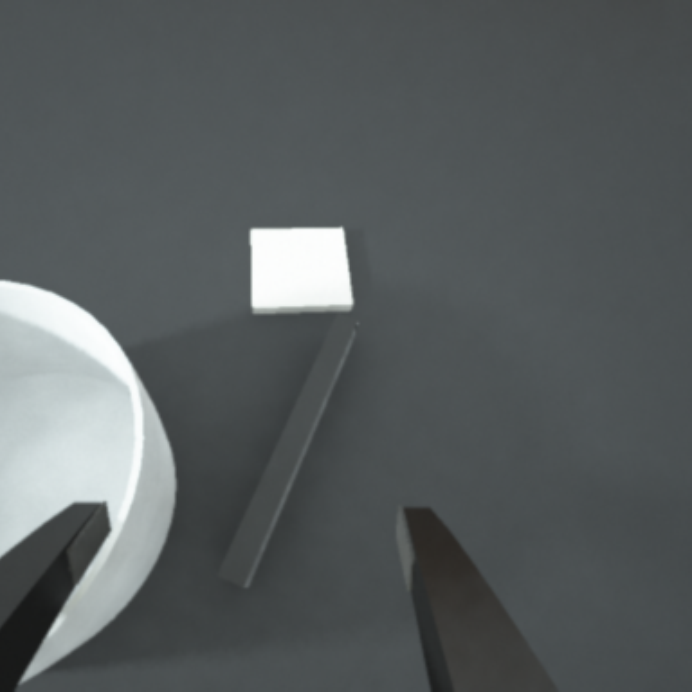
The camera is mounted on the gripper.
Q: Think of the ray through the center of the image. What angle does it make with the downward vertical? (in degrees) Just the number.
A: 28
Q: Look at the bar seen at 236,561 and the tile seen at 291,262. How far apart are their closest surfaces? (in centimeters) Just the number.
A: 1.3
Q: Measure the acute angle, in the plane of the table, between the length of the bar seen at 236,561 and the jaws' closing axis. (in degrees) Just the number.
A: 69
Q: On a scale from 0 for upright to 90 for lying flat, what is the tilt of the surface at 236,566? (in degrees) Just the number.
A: 90
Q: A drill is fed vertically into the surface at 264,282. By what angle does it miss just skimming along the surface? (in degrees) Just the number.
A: 90
